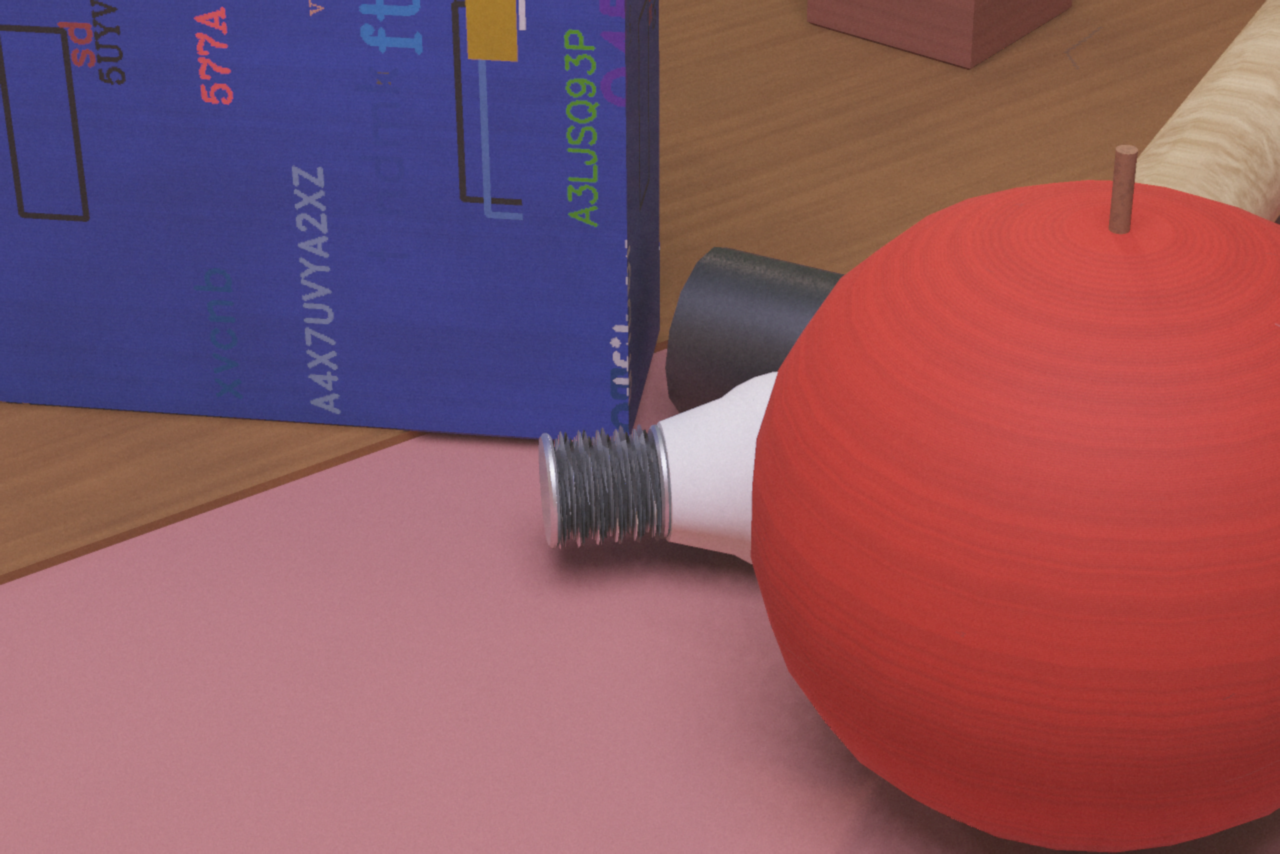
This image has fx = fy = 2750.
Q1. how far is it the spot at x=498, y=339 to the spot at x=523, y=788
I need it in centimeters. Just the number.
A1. 8.6

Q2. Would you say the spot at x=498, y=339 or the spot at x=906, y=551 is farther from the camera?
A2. spot at x=498, y=339

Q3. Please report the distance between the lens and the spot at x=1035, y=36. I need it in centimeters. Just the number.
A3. 55.7

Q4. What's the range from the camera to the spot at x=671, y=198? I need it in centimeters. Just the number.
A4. 49.5

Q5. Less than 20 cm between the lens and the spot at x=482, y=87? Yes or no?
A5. no

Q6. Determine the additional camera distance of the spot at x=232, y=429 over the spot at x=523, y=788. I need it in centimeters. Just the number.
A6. 7.3

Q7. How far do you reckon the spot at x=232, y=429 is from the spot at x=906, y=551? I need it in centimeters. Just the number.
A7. 15.4

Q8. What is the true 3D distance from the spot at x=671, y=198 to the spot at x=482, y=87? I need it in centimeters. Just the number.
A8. 10.6

